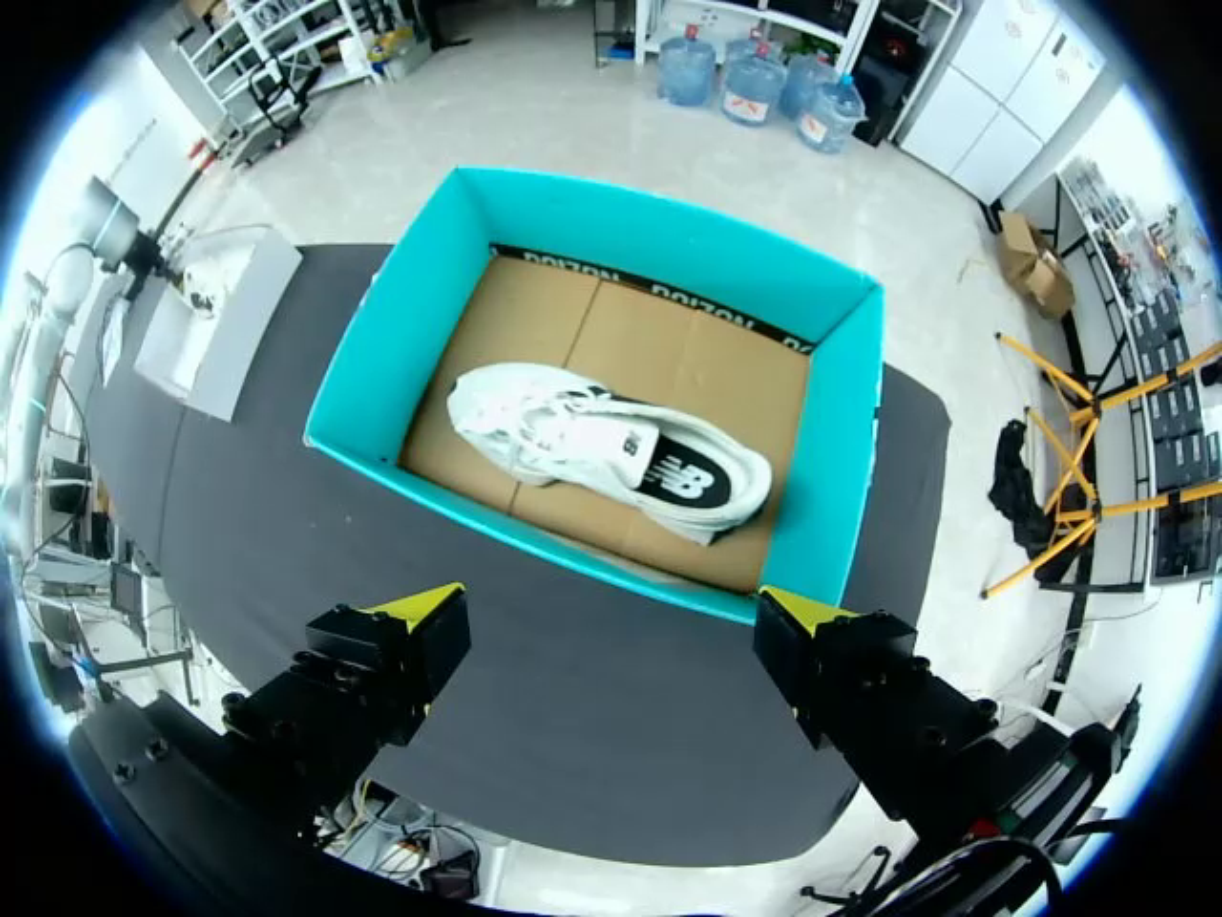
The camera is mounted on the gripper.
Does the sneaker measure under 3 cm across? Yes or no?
no
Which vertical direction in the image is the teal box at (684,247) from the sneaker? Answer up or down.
up
